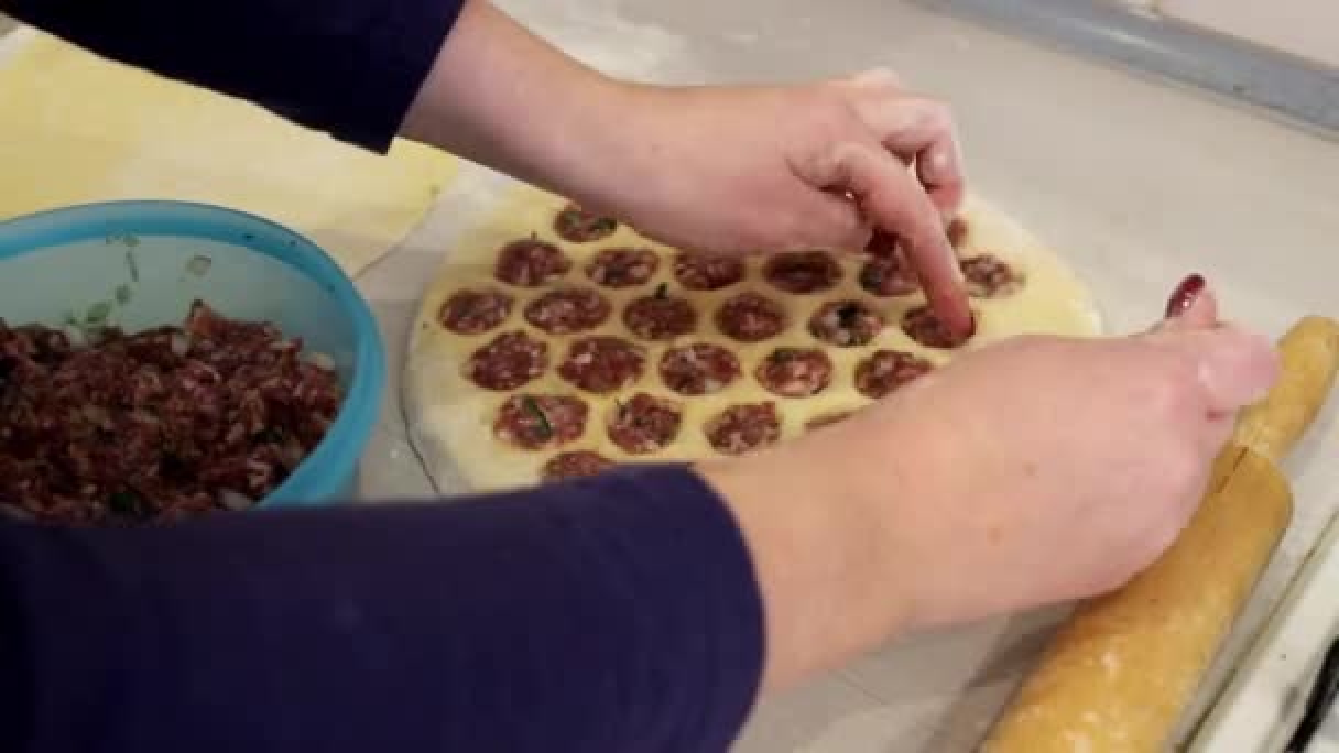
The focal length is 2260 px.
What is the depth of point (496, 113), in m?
0.783
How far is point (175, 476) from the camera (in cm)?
78.5
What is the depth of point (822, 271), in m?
0.882
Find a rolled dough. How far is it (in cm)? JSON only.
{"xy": [529, 212], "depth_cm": 92.0}
